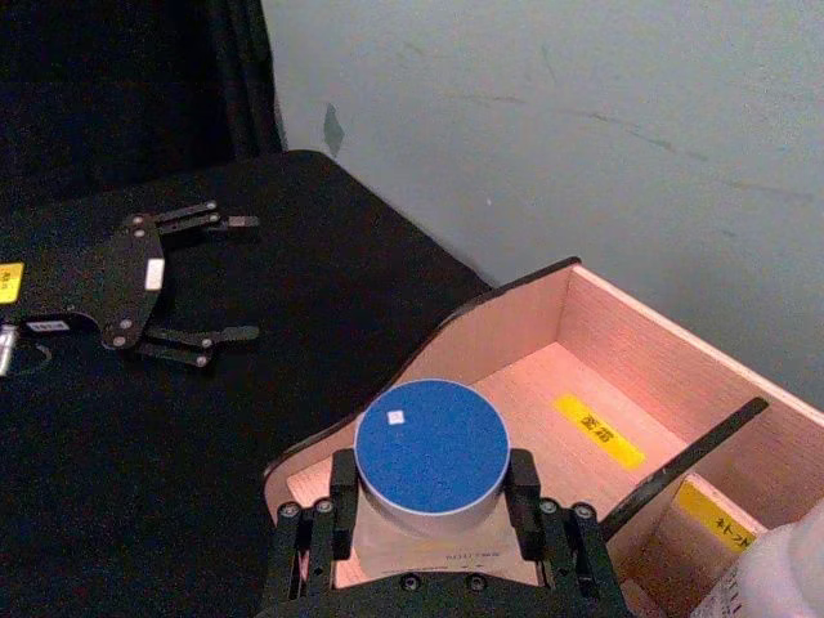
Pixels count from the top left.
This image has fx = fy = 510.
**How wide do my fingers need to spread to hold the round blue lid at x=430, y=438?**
1.8 inches

